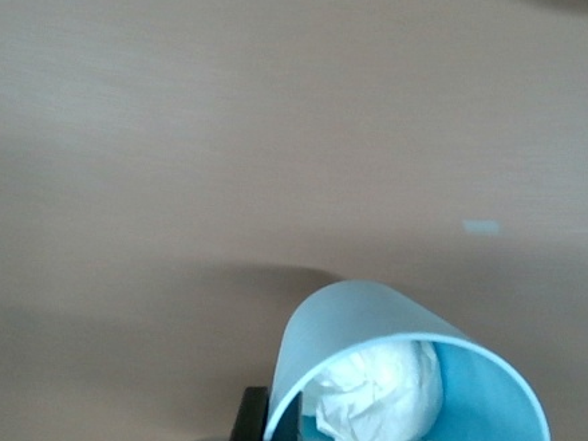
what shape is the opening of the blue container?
the opening is round.
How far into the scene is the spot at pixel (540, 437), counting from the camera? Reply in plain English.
Roughly 13.8 cm from the viewpoint.
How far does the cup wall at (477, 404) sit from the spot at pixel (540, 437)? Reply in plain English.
~2.8 cm
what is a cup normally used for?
holding drinks
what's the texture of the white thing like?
crumpled and wrinkly
